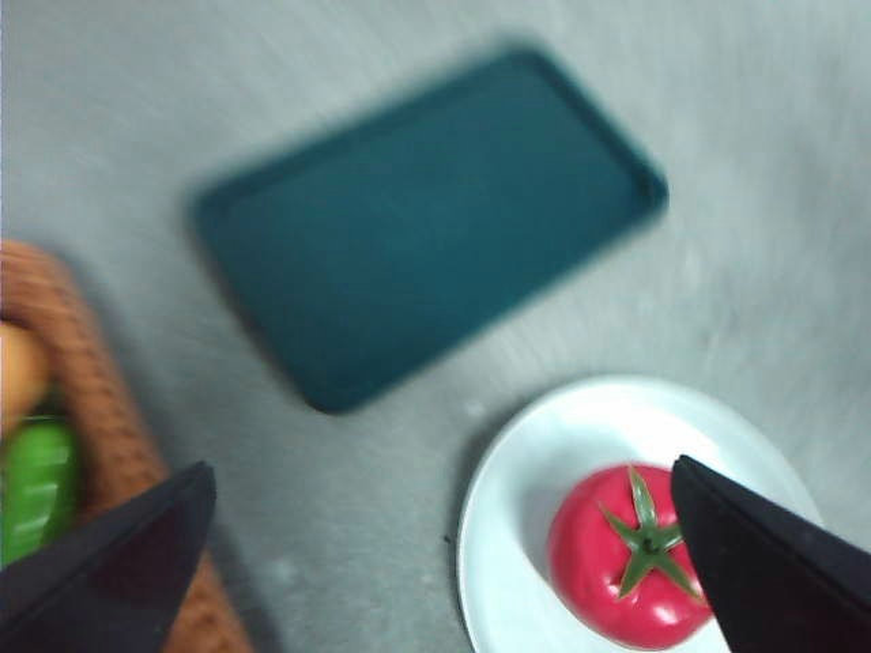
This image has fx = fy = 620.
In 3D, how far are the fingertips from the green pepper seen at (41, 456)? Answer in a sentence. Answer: The distance from the fingertips to the green pepper seen at (41, 456) is 8.9 in.
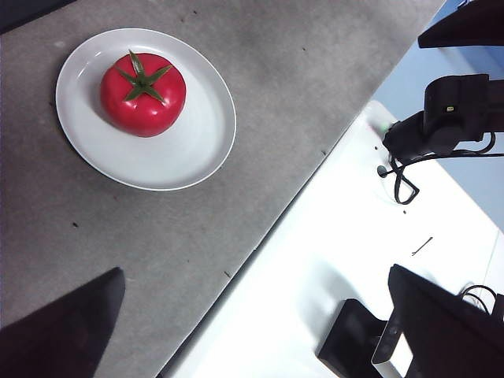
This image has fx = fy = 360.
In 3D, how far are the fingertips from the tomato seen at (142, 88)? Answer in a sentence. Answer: The distance from the fingertips to the tomato seen at (142, 88) is 10.8 in.
